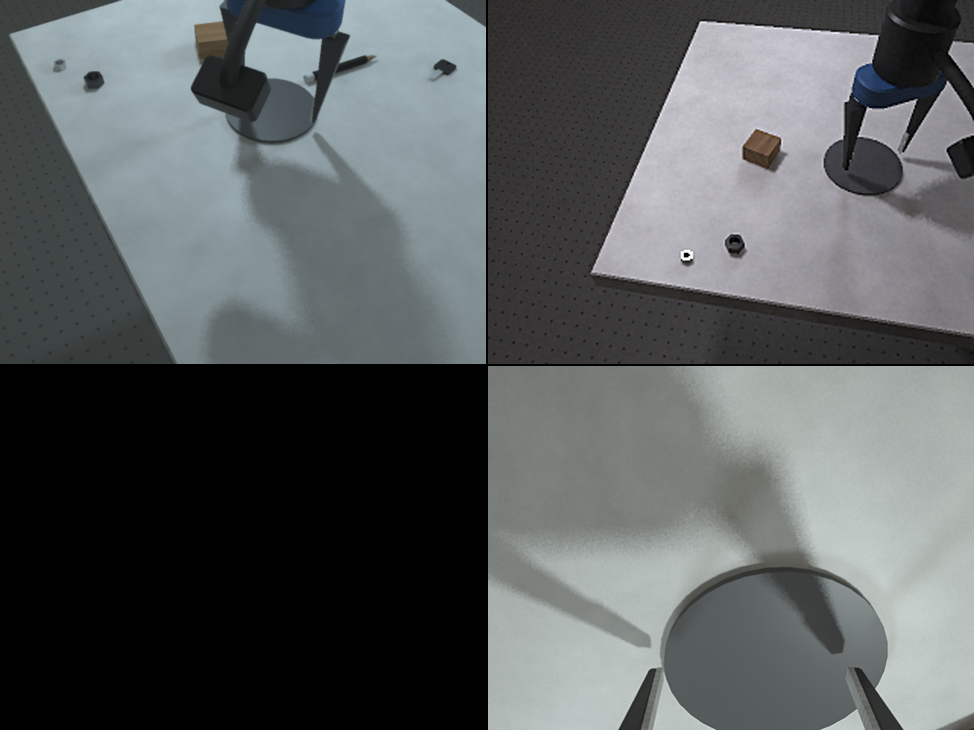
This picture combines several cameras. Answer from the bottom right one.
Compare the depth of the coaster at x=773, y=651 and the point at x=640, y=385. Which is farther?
coaster at x=773, y=651
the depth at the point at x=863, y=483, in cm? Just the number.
12.3
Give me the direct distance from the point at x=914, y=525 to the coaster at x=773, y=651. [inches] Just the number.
3.0
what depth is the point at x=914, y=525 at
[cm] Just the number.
13.0
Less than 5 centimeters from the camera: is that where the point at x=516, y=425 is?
No
